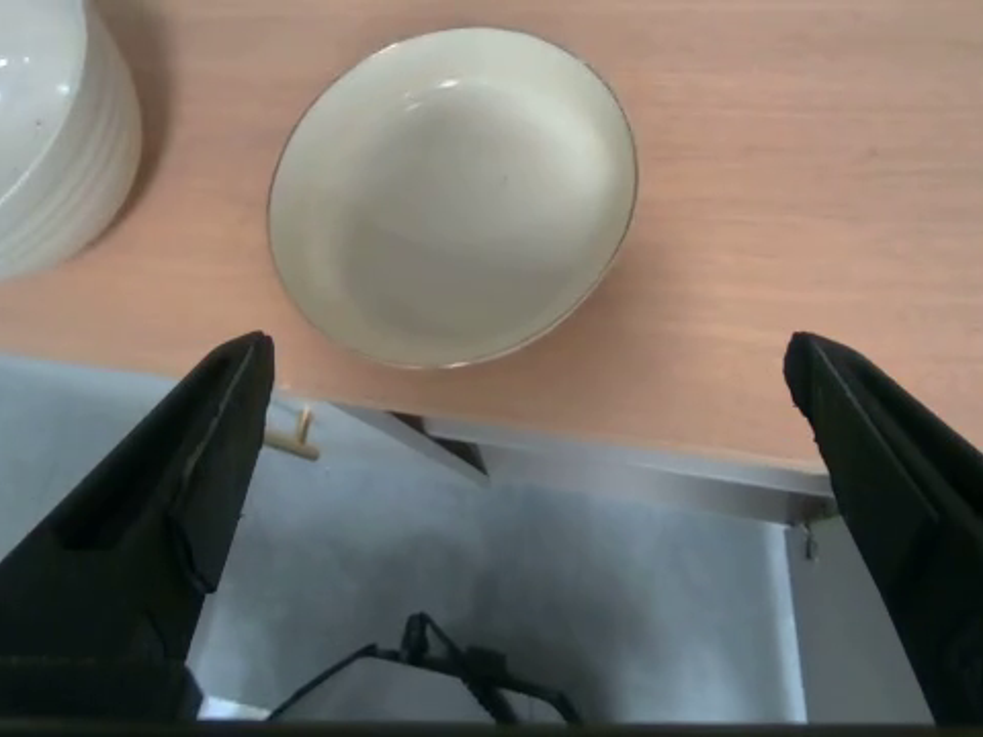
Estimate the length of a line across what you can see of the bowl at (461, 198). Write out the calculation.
Real span: about 14.2 cm
Edges: (269, 198), (633, 198)
Apparent span = 633 - 269 = 364 px
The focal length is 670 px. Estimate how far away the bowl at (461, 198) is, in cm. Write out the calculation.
Depth = focal length * real span / apparent span = 670 * 14.2 / 364 = 26.1 cm
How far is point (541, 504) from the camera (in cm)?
96.2
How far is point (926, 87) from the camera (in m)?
0.221
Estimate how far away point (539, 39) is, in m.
0.253
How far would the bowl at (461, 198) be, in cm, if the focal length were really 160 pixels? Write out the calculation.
Depth = focal length * real span / apparent span = 160 * 14.2 / 364 = 6.2 cm
